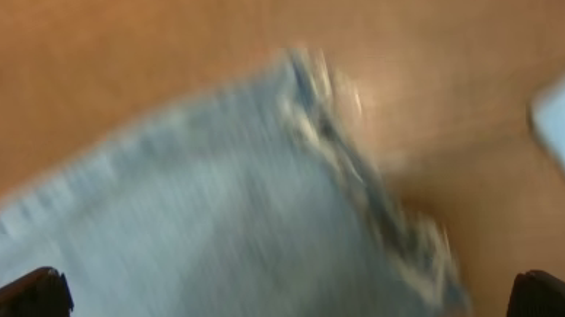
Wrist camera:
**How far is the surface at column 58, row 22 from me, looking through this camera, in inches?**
9.2 in from the camera.

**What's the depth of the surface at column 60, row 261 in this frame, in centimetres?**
That's 22.6 cm.

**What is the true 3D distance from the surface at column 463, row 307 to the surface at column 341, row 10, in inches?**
They're about 5.2 in apart.

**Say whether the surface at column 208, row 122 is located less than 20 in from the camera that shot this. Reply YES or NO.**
YES

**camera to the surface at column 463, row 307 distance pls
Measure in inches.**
7.4 in, roughly.

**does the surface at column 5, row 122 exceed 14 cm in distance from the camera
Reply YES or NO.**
YES

